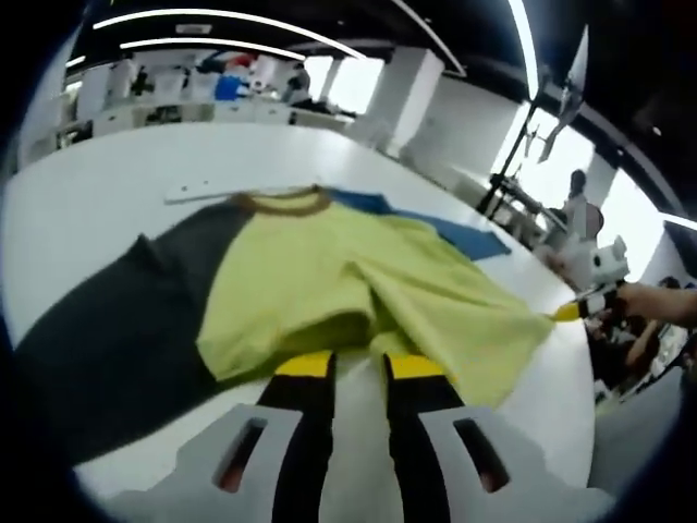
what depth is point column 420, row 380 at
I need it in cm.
Its depth is about 8cm.
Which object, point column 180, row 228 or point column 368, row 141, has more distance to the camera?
Looks like point column 368, row 141.
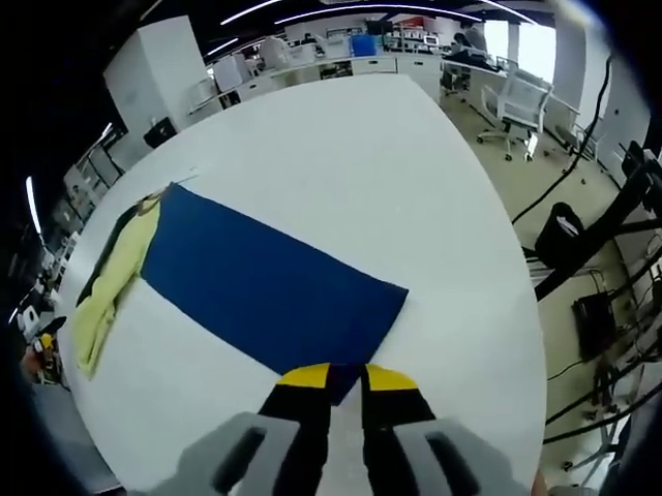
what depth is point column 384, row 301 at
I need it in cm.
Its depth is about 14cm.
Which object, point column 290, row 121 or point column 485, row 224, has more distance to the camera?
Looks like point column 290, row 121.
